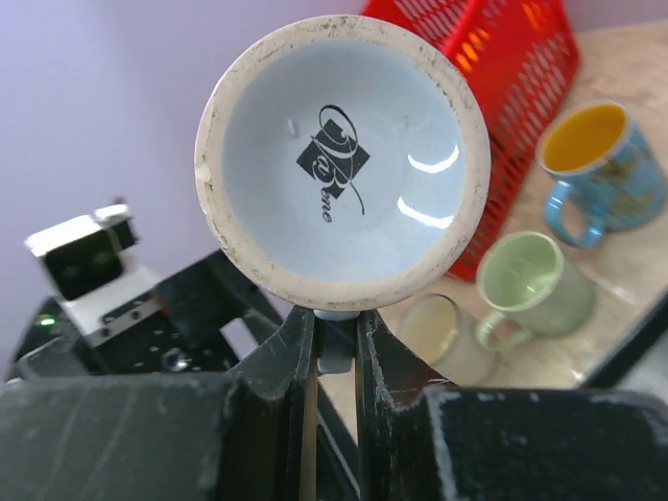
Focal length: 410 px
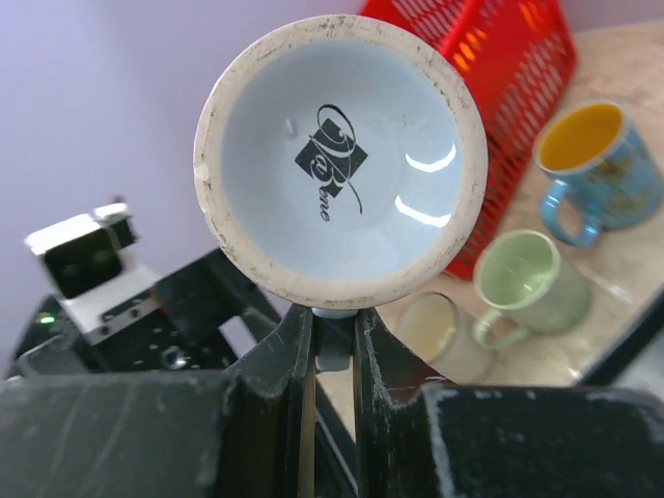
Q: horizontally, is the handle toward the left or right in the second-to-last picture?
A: right
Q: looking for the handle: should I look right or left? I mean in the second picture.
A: right
